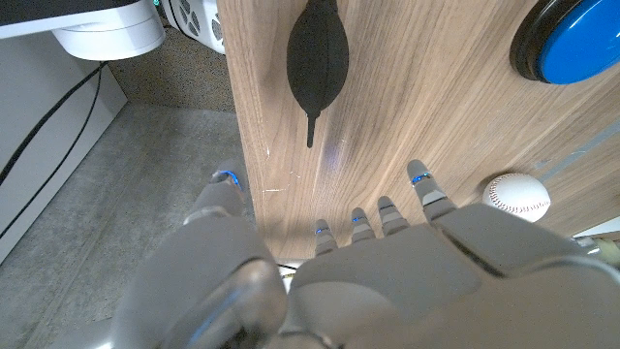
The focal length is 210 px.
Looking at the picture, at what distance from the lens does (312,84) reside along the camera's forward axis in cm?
18.3

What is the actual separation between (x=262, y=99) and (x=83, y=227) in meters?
1.024

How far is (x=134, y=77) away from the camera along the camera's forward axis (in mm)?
1129

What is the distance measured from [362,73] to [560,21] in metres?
0.149

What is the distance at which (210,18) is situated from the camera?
0.659 meters

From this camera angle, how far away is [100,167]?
975 mm

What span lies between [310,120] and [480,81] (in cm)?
18.2

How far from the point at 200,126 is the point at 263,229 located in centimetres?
96.0

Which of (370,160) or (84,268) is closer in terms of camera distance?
(370,160)

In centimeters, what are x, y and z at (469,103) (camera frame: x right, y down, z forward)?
(18.0, -8.5, 24.3)

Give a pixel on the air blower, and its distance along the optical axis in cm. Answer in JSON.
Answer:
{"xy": [317, 60], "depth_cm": 16.9}

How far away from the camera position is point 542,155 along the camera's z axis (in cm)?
30.6

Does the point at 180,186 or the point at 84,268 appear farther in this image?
the point at 180,186

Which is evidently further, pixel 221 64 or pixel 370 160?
pixel 221 64

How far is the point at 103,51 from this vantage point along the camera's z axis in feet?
1.119

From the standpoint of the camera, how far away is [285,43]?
198mm

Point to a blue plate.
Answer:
(572,39)

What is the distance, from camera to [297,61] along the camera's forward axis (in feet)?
0.578

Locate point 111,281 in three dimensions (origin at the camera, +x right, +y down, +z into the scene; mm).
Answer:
(-681, 303, 734)
